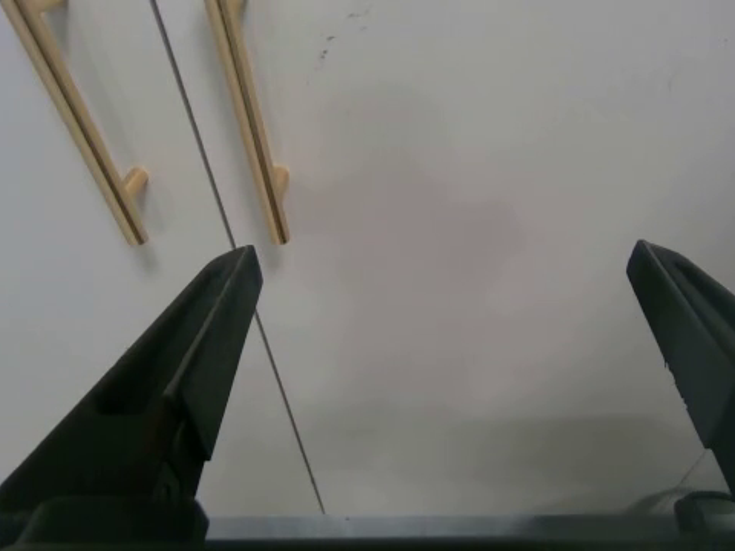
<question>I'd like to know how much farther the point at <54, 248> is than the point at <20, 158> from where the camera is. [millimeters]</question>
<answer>43</answer>
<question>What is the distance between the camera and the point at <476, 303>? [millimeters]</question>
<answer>324</answer>
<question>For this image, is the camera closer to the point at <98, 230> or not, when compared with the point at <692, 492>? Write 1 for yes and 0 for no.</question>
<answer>1</answer>
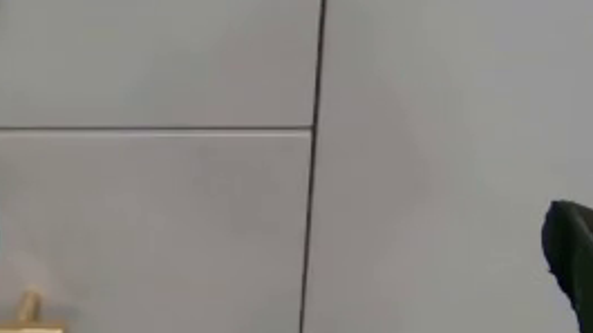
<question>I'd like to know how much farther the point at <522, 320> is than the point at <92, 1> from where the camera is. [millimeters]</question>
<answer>146</answer>
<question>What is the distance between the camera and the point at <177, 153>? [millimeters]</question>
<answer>373</answer>
